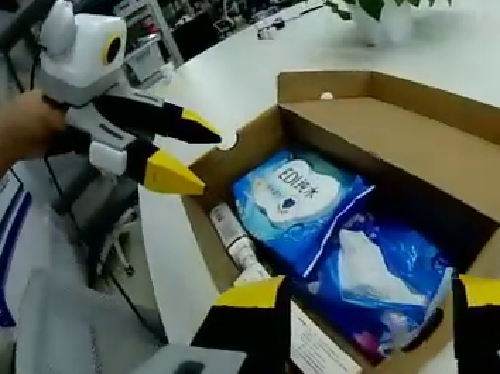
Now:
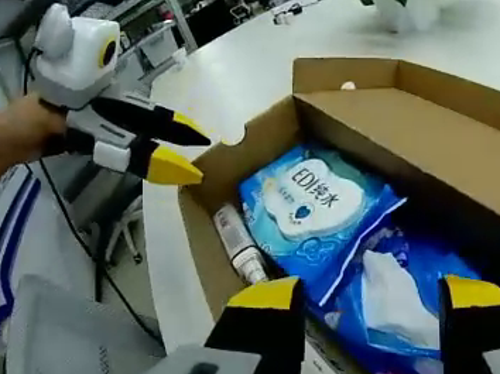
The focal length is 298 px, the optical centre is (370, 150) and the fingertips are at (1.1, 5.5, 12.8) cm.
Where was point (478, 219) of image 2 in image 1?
[434, 200]
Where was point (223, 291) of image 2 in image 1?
[220, 273]
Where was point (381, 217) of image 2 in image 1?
[353, 201]
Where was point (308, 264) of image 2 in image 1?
[294, 244]
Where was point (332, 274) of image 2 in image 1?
[314, 250]
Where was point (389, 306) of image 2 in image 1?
[360, 272]
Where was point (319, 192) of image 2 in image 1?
[302, 186]
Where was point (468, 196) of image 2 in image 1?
[427, 182]
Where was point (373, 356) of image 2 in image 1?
[348, 311]
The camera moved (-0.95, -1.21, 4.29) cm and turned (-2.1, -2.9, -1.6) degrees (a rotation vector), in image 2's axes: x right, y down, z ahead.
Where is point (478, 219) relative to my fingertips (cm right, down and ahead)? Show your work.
Match in image 1: (434, 200)
Lens distortion: too large to triangulate
Estimated depth ≈ 15.4 cm
Right of the camera ≈ 6.0 cm
Down from the camera ≈ 3.8 cm
Offset = (right, down, depth) - fingertips = (6.0, 3.8, 15.4) - (1.1, 5.5, 12.8) = (4.9, -1.7, 2.6) cm
Between the fingers? no
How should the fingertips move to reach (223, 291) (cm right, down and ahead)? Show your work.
Match in image 1: (220, 273)
Lens distortion: too large to triangulate
Estimated depth ≈ 17.2 cm
Right of the camera ≈ -10.2 cm
Down from the camera ≈ 9.8 cm
Offset = (right, down, depth) - fingertips = (-10.2, 9.8, 17.2) - (1.1, 5.5, 12.8) = (-11.3, 4.3, 4.4) cm
Between the fingers? no
